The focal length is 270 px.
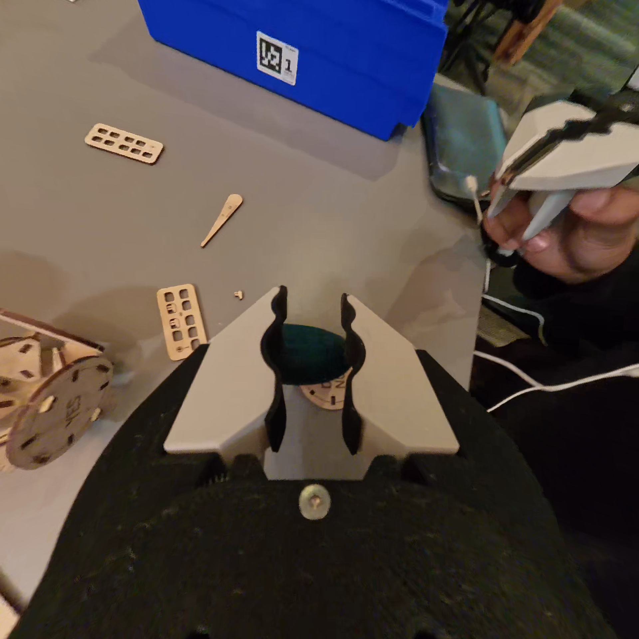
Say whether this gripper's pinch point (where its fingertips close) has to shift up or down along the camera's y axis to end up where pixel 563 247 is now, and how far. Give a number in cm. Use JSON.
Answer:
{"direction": "up", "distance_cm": 4.3}

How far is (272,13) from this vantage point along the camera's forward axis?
22.6cm

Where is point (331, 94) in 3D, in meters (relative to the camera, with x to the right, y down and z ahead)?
(0.012, -0.228, 0.271)

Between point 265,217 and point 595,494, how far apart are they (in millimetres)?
294

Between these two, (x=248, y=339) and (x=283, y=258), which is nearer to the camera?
(x=248, y=339)

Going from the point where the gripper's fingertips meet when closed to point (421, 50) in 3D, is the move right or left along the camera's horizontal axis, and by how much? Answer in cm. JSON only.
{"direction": "right", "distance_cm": 8.3}

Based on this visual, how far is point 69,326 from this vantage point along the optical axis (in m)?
0.175

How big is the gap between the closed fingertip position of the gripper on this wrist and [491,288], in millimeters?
310

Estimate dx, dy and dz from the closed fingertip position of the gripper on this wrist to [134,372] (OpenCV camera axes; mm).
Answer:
(-120, 49, 21)

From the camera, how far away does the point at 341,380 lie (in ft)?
0.653

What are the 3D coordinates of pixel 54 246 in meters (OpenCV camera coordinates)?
(-0.187, -0.052, 0.188)

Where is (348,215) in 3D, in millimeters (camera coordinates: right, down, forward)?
(28, -100, 256)

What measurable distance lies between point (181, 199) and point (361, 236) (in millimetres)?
158

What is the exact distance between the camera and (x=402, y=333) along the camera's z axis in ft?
0.742

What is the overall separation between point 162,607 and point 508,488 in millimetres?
65

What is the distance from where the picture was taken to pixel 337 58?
241mm

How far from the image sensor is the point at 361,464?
185 millimetres

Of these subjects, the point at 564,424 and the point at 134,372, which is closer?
the point at 134,372

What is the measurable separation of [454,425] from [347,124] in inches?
13.14

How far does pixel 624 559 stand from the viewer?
0.438 ft

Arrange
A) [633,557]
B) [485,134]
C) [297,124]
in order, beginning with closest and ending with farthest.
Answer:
1. [633,557]
2. [297,124]
3. [485,134]

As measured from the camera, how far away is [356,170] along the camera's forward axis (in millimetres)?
278

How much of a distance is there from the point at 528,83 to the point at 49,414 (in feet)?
9.674

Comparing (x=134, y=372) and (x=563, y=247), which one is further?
(x=563, y=247)

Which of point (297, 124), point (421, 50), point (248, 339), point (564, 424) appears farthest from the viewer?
point (297, 124)

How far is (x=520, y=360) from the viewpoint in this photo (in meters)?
0.298

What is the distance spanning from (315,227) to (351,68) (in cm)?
15.0
